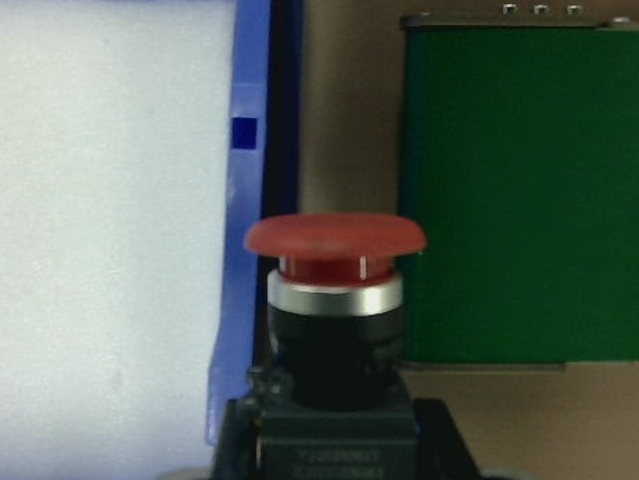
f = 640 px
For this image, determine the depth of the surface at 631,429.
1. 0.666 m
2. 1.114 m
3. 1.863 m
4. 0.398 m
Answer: 4. 0.398 m
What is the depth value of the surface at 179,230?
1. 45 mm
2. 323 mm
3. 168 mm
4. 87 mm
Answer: 2. 323 mm
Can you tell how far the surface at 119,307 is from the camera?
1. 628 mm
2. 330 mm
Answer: 2. 330 mm
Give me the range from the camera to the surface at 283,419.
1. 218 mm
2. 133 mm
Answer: 2. 133 mm
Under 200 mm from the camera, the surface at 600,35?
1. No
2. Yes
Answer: 1. No
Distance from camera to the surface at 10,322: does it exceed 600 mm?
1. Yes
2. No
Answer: 2. No
